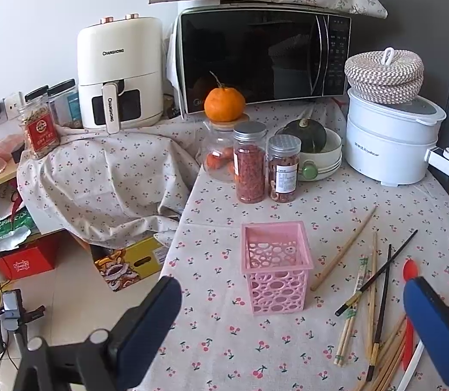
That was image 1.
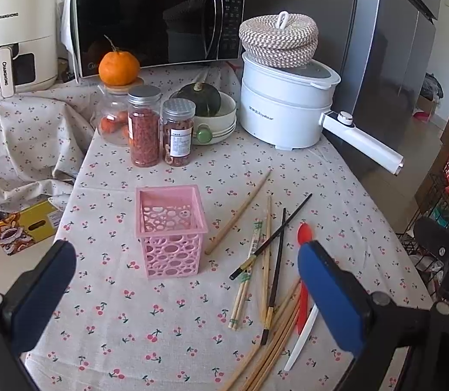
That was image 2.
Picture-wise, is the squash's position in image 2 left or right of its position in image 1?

Left

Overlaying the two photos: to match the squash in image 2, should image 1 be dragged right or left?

Left

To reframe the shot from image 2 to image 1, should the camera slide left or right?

Left

